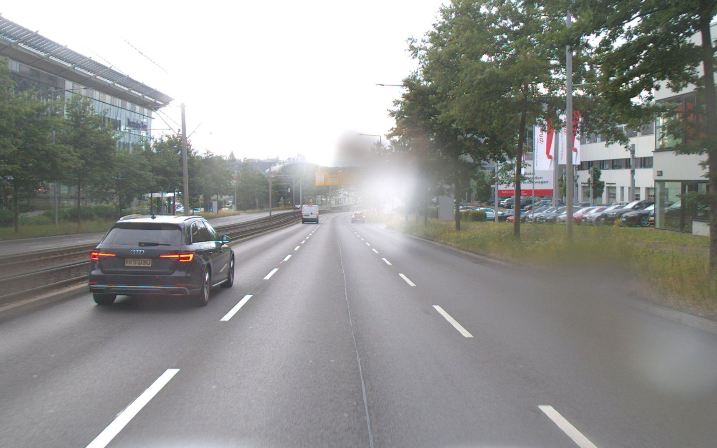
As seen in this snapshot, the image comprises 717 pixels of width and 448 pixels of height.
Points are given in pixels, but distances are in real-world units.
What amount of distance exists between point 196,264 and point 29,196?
4395 centimetres

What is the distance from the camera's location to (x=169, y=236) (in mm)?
9391

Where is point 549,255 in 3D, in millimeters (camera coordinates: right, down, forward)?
(5183, 825, 18390)

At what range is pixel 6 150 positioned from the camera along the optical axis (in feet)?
146

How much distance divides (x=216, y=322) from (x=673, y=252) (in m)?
10.7

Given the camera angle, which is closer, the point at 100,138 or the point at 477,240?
the point at 477,240

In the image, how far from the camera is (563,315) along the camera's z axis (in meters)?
10.2

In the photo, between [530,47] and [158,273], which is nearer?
[158,273]

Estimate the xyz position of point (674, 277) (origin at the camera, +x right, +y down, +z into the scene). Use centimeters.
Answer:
(588, 94, 1262)

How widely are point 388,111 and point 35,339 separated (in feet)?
97.9

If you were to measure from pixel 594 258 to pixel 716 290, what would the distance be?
544 cm

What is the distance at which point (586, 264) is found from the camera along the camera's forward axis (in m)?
15.2

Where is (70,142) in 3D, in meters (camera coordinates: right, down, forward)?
(-24.44, -6.60, 56.92)

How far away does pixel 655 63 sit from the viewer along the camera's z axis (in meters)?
12.2

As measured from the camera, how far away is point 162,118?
37.6 metres

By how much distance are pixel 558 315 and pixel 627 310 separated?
1367 millimetres

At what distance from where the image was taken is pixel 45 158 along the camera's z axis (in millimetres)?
49138

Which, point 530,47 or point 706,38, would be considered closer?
point 706,38

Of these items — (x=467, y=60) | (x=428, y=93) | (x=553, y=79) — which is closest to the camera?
(x=553, y=79)

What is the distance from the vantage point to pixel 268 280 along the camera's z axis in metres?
15.2

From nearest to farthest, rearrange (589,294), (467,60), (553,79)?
1. (589,294)
2. (553,79)
3. (467,60)

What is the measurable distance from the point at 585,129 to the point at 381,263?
29.7ft

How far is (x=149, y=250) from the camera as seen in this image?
9.36 meters
